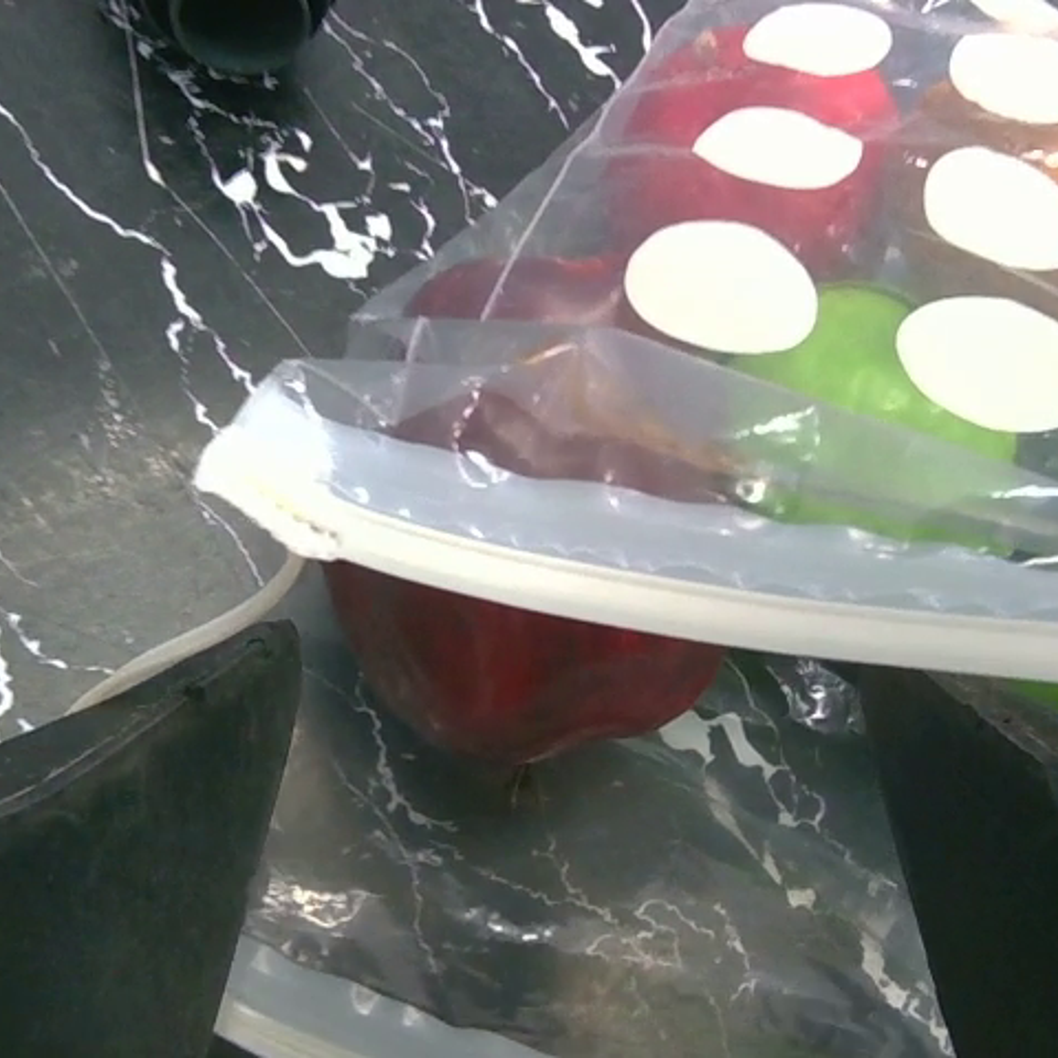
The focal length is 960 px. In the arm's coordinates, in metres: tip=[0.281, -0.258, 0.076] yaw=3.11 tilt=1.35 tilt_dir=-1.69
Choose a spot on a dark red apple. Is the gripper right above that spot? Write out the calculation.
Dark red apple: pixel (510, 682)
Spot straight below the gripper: (578, 651)
Error right in the picture ≈ -0.013 m
Error up in the picture ≈ -0.009 m
Picture right, in the arm's axes = (cos(yaw), sin(yaw)) = (cos(3.11), sin(3.11)) = (-1.000, 0.032)
Picture up, in the arm's axes = (-sin(yaw), cos(yaw)) = (-0.032, -1.000)
Move = error right × picture right + error up × picture up = -0.013 × (-1.000, 0.032) + (-0.009) × (-0.032, -1.000) = (0.013, 0.009) m
New position = tip + move = (0.281, -0.258) + (0.013, 0.009) = (0.294, -0.249) m
Distance to move = √(0.013² + 0.009²) = 0.016 m
Lined up (within 0.02 m)? 0.016 < 0.02, so yes
